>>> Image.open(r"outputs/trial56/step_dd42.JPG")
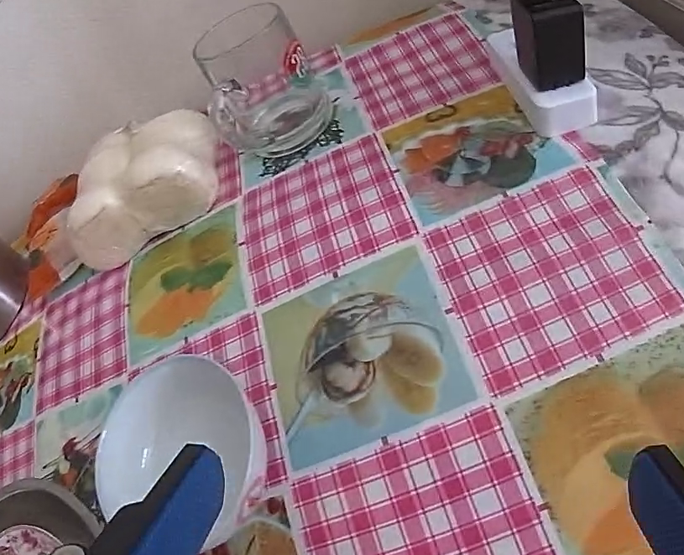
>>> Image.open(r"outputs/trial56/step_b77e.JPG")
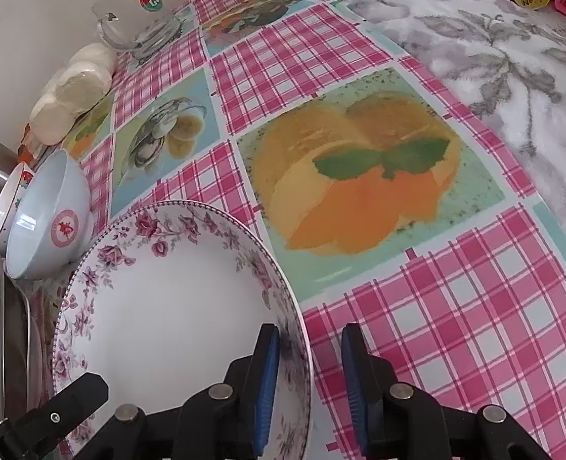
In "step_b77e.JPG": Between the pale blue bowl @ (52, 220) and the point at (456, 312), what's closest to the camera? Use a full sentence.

Of the pale blue bowl @ (52, 220) and the point at (456, 312), the lower depth value goes to the point at (456, 312).

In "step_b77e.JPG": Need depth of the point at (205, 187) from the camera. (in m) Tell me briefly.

The depth of the point at (205, 187) is 0.193 m.

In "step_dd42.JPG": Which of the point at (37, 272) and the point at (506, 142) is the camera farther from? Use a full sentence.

Of the point at (37, 272) and the point at (506, 142), the one sitting further away is the point at (37, 272).

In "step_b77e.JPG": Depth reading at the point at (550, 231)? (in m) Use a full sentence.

The photo places the point at (550, 231) at a depth of 0.103 m.

